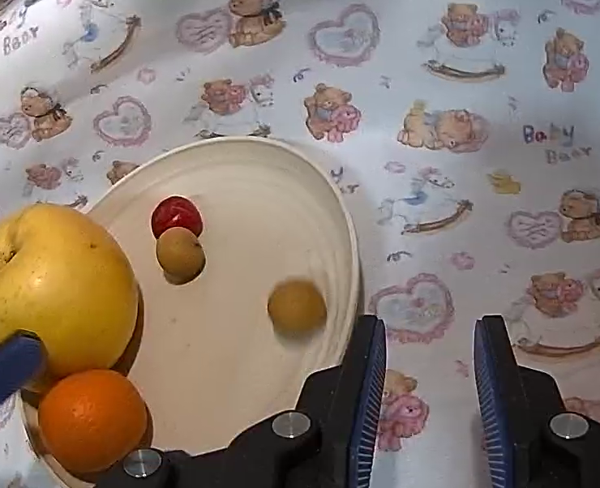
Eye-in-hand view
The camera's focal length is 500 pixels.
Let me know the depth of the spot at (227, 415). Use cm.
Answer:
19.9 centimetres
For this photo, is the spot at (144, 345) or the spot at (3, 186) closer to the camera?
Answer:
the spot at (144, 345)
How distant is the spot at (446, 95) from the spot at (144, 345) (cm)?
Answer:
20.3 centimetres
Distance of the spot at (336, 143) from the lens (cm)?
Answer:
27.3 centimetres
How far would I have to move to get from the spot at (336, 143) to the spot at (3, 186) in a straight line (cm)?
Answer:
22.1 centimetres
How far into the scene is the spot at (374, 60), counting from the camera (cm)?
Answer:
24.4 centimetres
